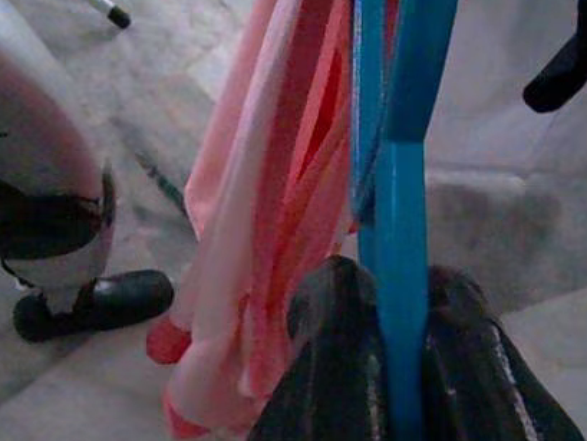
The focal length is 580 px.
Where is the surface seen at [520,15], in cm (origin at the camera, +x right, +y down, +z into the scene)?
(25.0, -22.6, 62.7)

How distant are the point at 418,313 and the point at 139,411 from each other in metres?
0.69

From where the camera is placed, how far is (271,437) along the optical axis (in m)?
0.06

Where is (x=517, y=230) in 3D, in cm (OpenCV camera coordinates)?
(36.0, 1.5, 89.9)

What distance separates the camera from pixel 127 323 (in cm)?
73.6

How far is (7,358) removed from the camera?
71.0 cm

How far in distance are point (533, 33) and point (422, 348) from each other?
2.193 feet

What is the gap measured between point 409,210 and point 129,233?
2.534 feet

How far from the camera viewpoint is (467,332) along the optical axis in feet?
0.22

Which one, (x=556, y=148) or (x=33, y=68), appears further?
(x=556, y=148)

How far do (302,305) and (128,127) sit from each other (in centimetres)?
86.7

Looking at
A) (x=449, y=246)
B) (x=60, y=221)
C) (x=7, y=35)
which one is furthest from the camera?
(x=449, y=246)

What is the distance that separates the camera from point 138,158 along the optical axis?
0.87 meters

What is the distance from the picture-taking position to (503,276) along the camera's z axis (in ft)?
2.83

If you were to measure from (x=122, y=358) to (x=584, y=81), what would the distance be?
60.1 centimetres

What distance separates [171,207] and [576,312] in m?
0.63

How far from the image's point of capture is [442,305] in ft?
0.24

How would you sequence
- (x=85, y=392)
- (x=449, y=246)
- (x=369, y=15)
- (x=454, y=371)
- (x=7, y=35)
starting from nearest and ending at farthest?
1. (x=454, y=371)
2. (x=369, y=15)
3. (x=7, y=35)
4. (x=85, y=392)
5. (x=449, y=246)

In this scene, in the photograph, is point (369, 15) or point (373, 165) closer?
point (373, 165)

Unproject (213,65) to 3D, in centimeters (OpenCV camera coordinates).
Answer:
(-13.2, -25.5, 97.9)

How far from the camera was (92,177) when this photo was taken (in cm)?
40.1

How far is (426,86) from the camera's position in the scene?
75 millimetres
